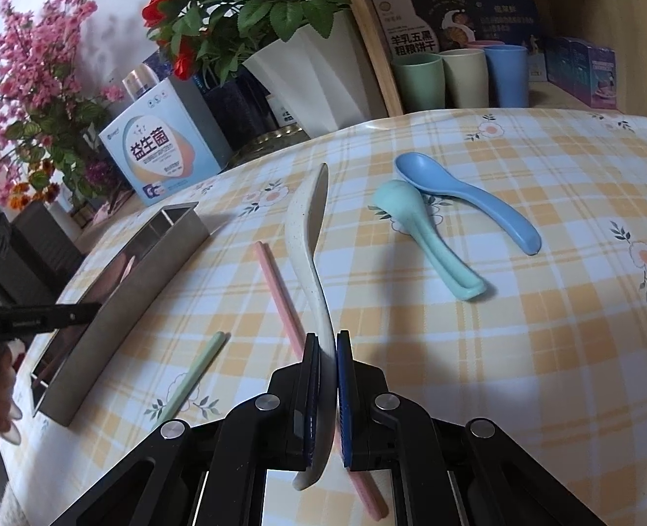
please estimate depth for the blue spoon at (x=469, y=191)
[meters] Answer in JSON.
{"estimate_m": 0.190}
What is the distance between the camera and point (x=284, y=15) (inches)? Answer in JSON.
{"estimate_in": 9.2}
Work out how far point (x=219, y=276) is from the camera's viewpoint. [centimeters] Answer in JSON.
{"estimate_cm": 25.9}
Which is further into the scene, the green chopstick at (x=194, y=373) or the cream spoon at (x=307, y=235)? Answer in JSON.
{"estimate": "green chopstick"}
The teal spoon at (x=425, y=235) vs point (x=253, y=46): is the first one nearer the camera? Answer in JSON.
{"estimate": true}
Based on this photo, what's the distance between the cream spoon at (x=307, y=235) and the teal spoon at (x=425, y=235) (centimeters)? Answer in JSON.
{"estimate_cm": 9.5}
